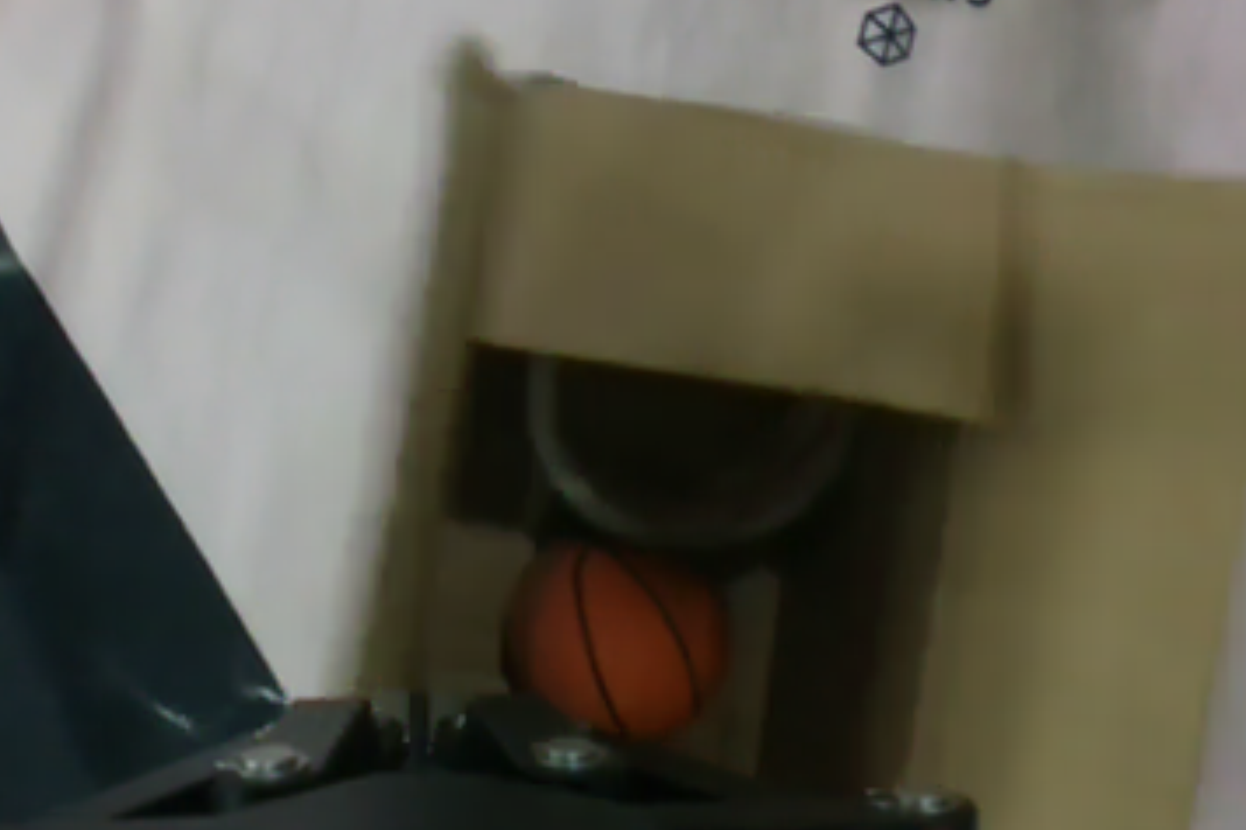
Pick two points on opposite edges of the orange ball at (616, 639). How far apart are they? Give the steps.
Real size ≈ 5.8 cm
Edge pixels: (511, 604), (723, 675)
Apparent size = sqrt((723 - 511)^2 + (675 - 604)^2) = 224 px
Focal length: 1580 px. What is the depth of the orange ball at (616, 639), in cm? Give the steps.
Distance = focal length * real size / apparent size = 1580 * 5.8 / 224 = 40.9 cm
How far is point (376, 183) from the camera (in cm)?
46.9
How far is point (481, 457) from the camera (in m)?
0.462
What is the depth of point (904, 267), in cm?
31.6
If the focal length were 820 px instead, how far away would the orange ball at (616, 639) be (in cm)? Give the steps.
Distance = focal length * real size / apparent size = 820 * 5.8 / 224 = 21.2 cm
